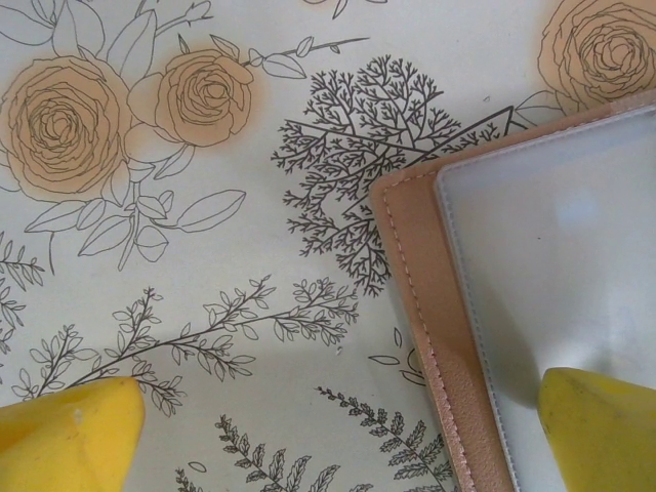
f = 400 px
The spot at column 597, row 418 appears at a camera distance of 7 cm.
The distance between the lens and the spot at column 58, row 419 is 7 cm.
Relative to the camera, the spot at column 125, row 170 sits at a depth of 11 cm.
